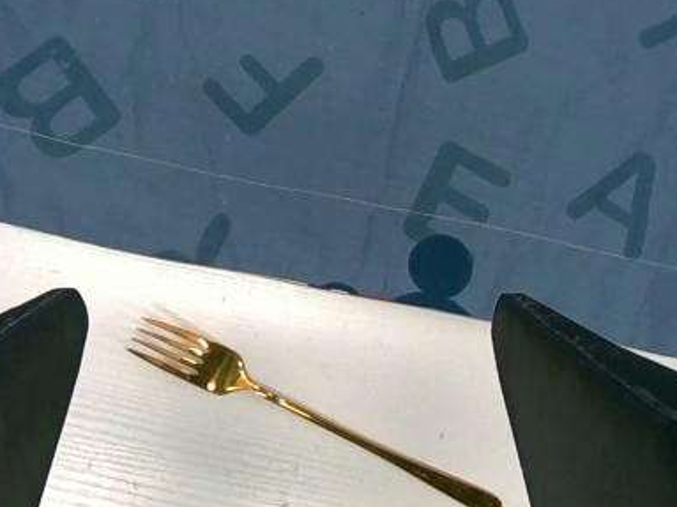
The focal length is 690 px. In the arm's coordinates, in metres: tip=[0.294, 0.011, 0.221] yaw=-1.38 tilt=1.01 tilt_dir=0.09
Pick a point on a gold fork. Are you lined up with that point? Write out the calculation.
Gold fork: at (193, 357)
Where the gripper would land, going straight down: (239, 309)
Gap right in the picture ~ -0.022 m
Gap up in the picture ~ -0.024 m
Picture right, in the arm's axes = (cos(yaw), sin(yaw)) = (cos(-1.38), sin(-1.38)) = (0.190, -0.982)
Picture up, in the arm's axes = (-sin(yaw), cos(yaw)) = (0.982, 0.190)
Move = gap right * picture right + gap up * picture up = -0.022 * (0.190, -0.982) + (-0.024) * (0.982, 0.190) = (-0.028, 0.017) m
Target = tip + move = (0.294, 0.011) + (-0.028, 0.017) = (0.266, 0.028) m
Distance to move = sqrt((-0.028)**2 + 0.017**2) = 0.033 m
Lined up (within 0.02 m)? 0.033 >= 0.02, so no
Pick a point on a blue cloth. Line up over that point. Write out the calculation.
Blue cloth: at (446, 52)
Where the gripper would land, going straight down: (239, 309)
Gap right in the picture ~ 0.109 m
Gap up in the picture ~ 0.140 m
Picture right, in the arm's axes = (cos(yaw), sin(yaw)) = (cos(-1.38), sin(-1.38)) = (0.190, -0.982)
Picture up, in the arm's axes = (-sin(yaw), cos(yaw)) = (0.982, 0.190)
Move = gap right * picture right + gap up * picture up = 0.109 * (0.190, -0.982) + 0.140 * (0.982, 0.190) = (0.158, -0.080) m
Target = tip + move = (0.294, 0.011) + (0.158, -0.080) = (0.452, -0.069) m
Distance to move = sqrt(0.158**2 + (-0.080)**2) = 0.177 m
Lined up before the move (within 0.02 m)? 0.177 >= 0.02, so no
